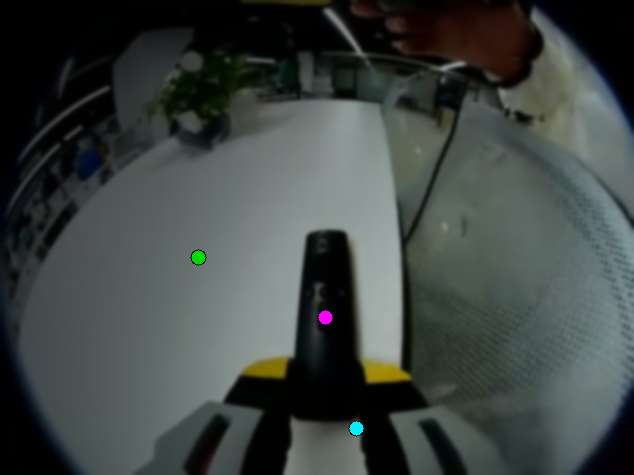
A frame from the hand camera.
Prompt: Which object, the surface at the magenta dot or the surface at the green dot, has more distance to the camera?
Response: The surface at the green dot, it's more distant.

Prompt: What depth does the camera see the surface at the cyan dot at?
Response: It's roughly 0.092 m from the lens.

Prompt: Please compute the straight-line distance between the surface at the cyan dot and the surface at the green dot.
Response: Looks like 0.203 m.

